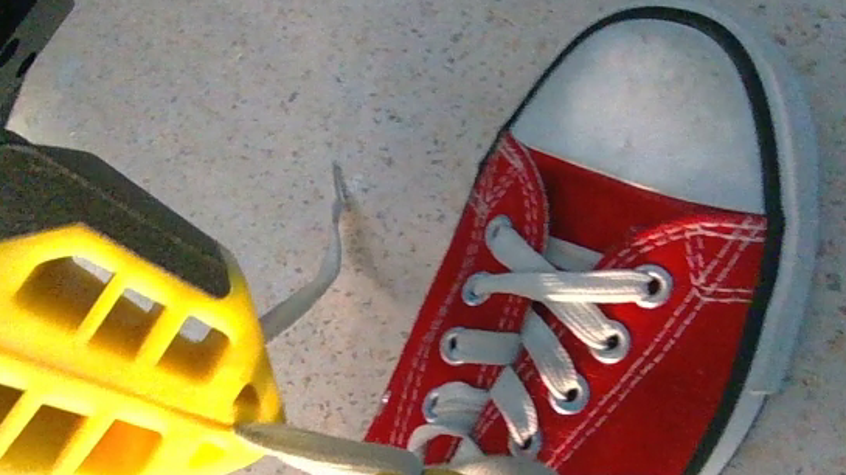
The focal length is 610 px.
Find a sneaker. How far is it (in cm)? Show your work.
Pixel: (607, 325)
Endpoints: (470, 195), (797, 334)
Size in pixels = sqrt((797 - 470)**2 + (334 - 195)**2) = 355 px
True size ~ 8.7 cm
Distance from the camera = focal length * true size / size in pixels = 610 * 8.7 / 355 = 14.9 cm
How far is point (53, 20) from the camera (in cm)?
11.5
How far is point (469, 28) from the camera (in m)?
0.233
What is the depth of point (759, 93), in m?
0.132
